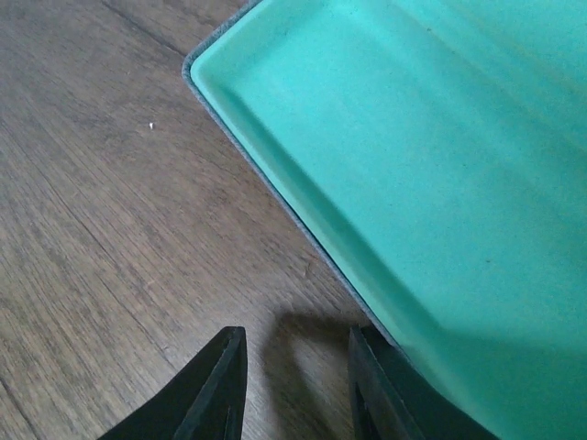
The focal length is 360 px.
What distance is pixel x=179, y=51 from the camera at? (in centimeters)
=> 14.0 cm
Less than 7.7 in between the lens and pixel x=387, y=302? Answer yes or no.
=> yes
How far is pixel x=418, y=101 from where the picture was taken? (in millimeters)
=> 108 mm
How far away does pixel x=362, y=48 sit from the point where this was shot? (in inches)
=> 4.6 in
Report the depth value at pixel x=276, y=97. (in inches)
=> 4.7 in
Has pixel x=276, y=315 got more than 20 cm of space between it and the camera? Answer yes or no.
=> no
